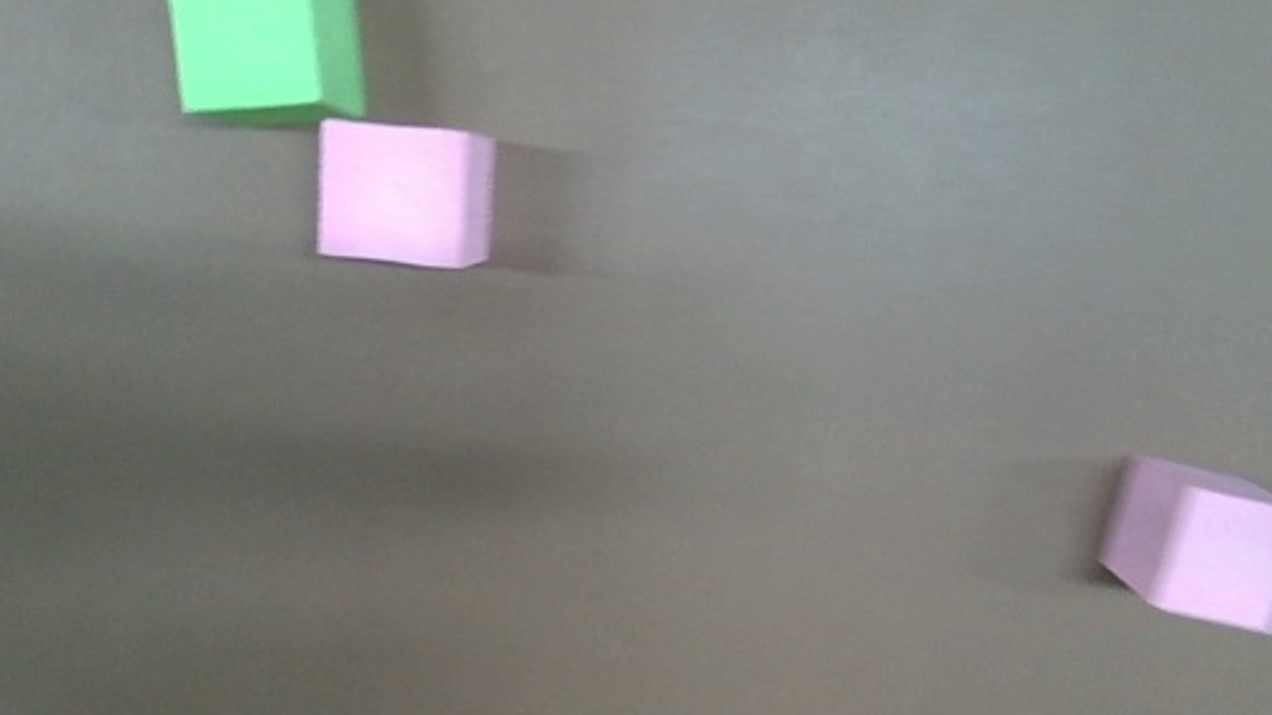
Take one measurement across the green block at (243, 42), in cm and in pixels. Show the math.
Real size: about 7.9 cm
Edge pixels: (174, 49), (357, 32)
Apparent size = sqrt((357 - 174)^2 + (49 - 32)^2) = 184 px
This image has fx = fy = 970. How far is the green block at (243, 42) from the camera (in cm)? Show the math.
Distance from the camera = focal length * real size / apparent size = 970 * 7.9 / 184 = 41.6 cm
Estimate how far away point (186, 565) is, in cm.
51.9
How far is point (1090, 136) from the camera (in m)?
0.470
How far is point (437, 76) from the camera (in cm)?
46.8
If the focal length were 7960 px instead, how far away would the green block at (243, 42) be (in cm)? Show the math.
Distance from the camera = focal length * real size / apparent size = 7960 * 7.9 / 184 = 341.8 cm
